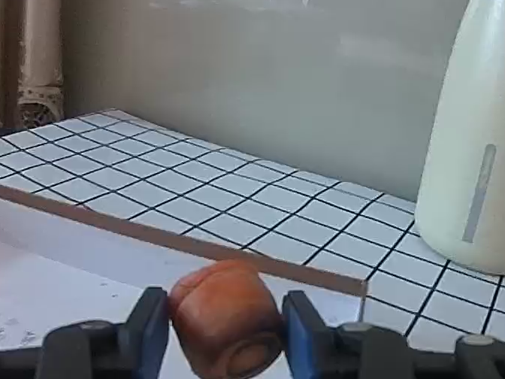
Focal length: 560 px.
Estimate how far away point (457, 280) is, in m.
0.407
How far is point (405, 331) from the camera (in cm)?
34.5
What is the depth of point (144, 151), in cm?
61.3
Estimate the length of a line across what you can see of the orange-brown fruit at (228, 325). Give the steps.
Actual size ≈ 3.0 cm
Endpoints: (203, 267), (251, 378)
Apparent size = √((251 - 203)² + (378 - 267)²) = 121 px
